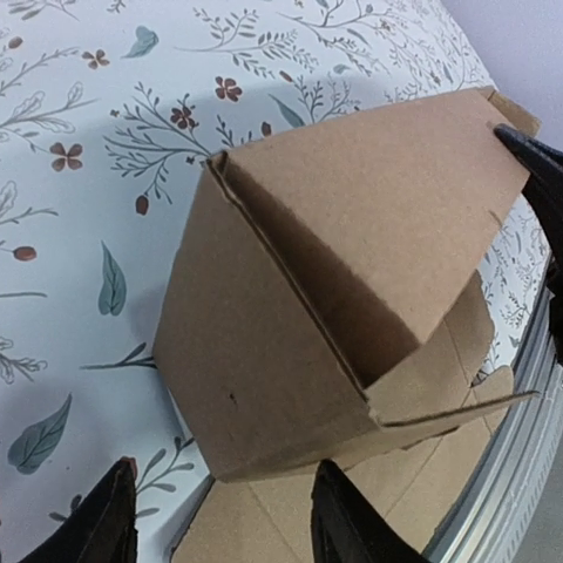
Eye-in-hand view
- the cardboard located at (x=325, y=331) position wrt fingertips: 1.7 centimetres right, then 5.0 centimetres up, then 0.5 centimetres back.
